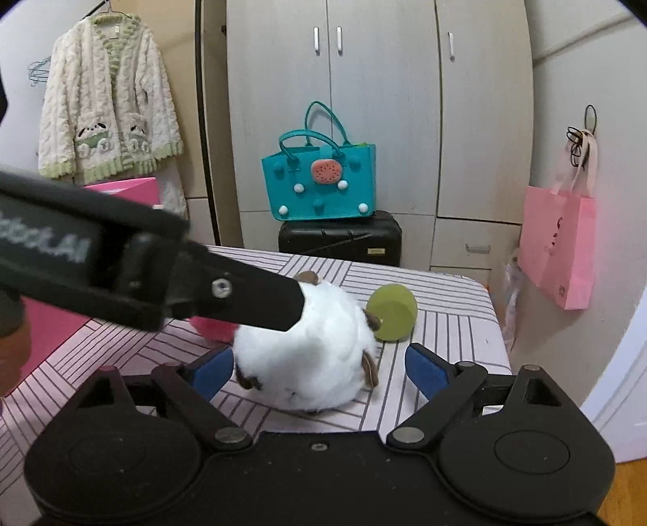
The z-distance from the camera to the striped table cover @ <457, 324> is 23.6 cm.
End to end, the green ball @ <394, 304> spans about 4.2 cm.
The green ball @ <394, 304> is approximately 3.0 cm in width.
The distance of the green ball @ <394, 304> from the striped table cover @ <457, 324> is about 7.2 cm.
